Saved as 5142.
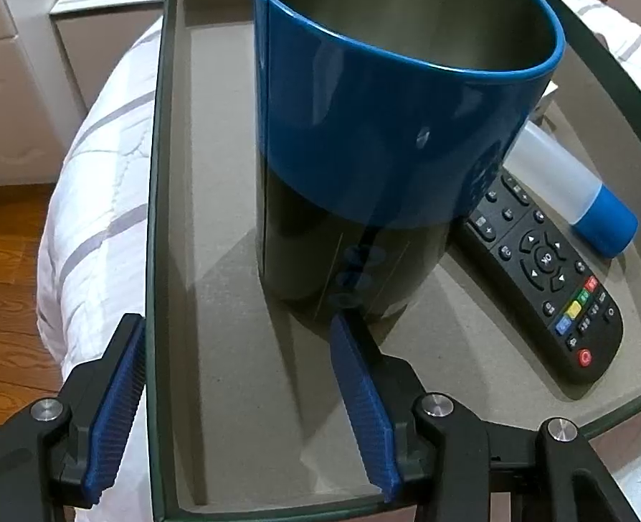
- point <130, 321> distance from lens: 0.10m.
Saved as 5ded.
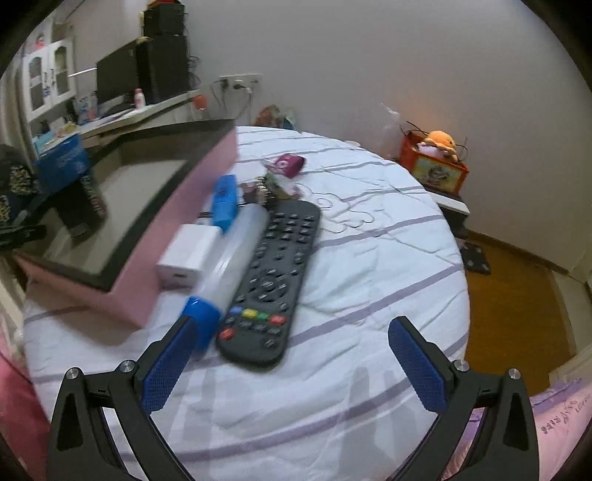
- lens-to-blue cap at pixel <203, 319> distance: 0.13m.
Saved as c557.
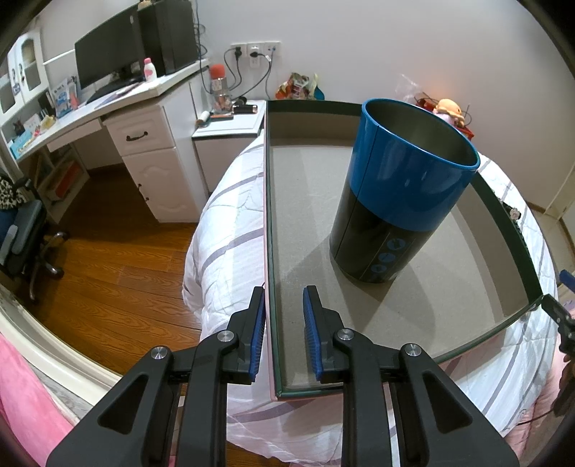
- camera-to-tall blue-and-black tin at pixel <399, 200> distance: 0.09m.
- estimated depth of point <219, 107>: 0.91m.
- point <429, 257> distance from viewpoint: 0.16m.
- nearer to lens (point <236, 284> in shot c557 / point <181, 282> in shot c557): Point <236, 284> in shot c557.
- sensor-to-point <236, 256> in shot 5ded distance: 0.16m.
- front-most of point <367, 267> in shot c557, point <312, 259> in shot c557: Point <367, 267> in shot c557.
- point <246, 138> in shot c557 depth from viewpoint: 0.84m.
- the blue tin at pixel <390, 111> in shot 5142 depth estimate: 0.07m.
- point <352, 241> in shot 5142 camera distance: 0.10m.
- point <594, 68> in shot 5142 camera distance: 0.20m.
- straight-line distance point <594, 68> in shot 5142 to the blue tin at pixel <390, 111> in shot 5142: 0.22m.
